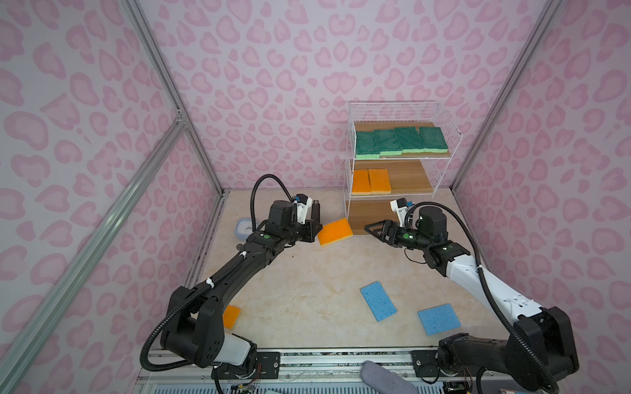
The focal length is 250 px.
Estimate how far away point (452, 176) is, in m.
1.218
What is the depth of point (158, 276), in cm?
83.8
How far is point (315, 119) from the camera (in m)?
0.997
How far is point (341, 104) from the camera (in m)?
0.947
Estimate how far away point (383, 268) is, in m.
0.962
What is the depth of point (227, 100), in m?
0.926
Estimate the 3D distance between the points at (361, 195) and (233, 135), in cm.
60.0
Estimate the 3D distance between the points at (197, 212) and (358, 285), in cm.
75.6
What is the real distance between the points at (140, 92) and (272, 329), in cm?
85.3
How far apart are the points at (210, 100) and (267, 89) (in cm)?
21.9
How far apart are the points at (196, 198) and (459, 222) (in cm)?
102.1
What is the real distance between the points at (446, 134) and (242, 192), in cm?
92.7
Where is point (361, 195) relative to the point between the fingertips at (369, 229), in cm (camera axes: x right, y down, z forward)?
-1.2, -11.3, 8.1
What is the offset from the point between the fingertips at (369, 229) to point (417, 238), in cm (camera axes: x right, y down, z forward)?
11.3, 1.7, -10.8
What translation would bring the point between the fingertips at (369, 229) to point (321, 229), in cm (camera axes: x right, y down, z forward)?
-15.4, 0.4, 3.9
